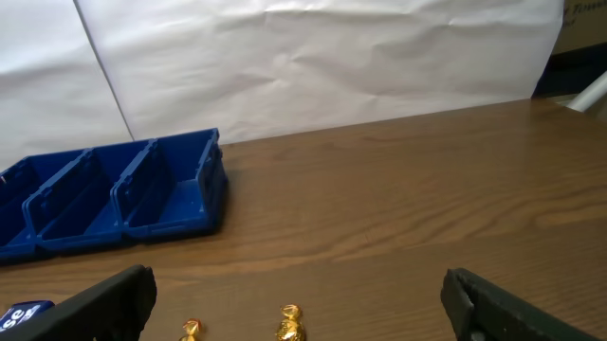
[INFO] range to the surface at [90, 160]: 453 millimeters.
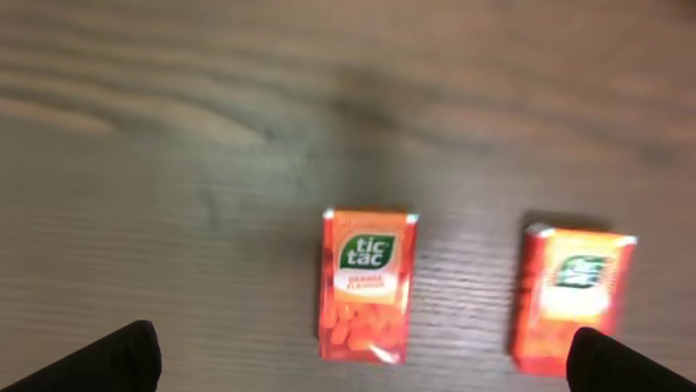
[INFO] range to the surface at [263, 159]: 176 millimeters.
